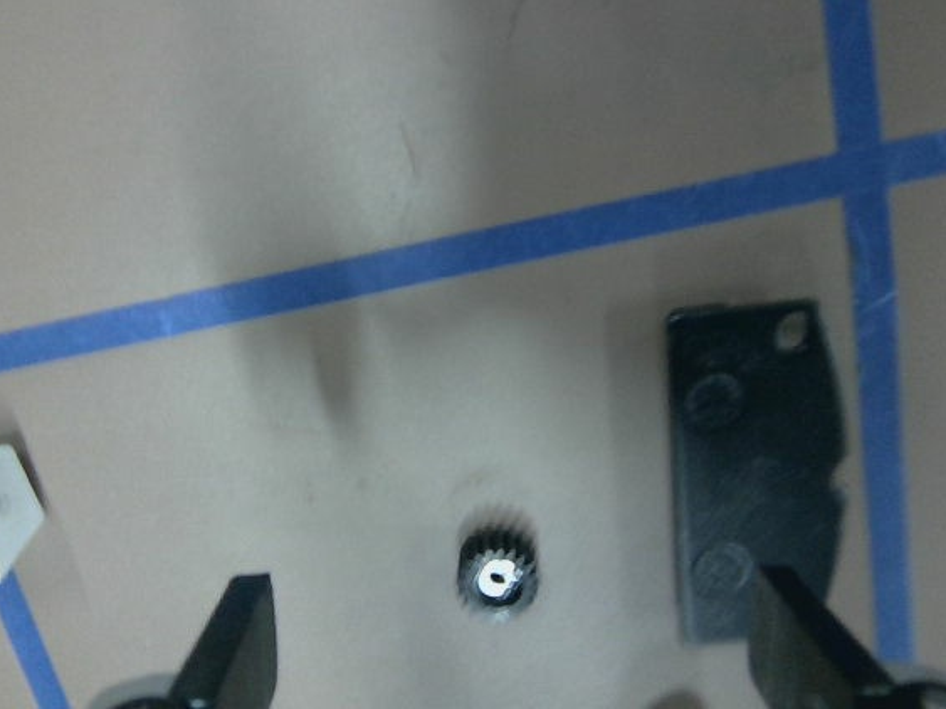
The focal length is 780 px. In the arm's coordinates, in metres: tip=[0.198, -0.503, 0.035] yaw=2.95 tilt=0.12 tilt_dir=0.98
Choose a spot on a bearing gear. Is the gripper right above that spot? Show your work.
Bearing gear: pixel (498, 577)
Spot straight below the gripper: (503, 487)
Offset right in the picture ~ -0.002 m
Offset up in the picture ~ -0.024 m
Picture right, in the arm's axes = (cos(yaw), sin(yaw)) = (cos(2.95), sin(2.95)) = (-0.982, 0.190)
Picture up, in the arm's axes = (-sin(yaw), cos(yaw)) = (-0.190, -0.982)
Move = offset right * picture right + offset up * picture up = -0.002 * (-0.982, 0.190) + (-0.024) * (-0.190, -0.982) = (0.007, 0.023) m
New position = tip + move = (0.198, -0.503) + (0.007, 0.023) = (0.205, -0.480) m
Distance to move = sqrt(0.007**2 + 0.023**2) = 0.024 m
Lined up (within 0.02 m)? 0.024 >= 0.02, so no
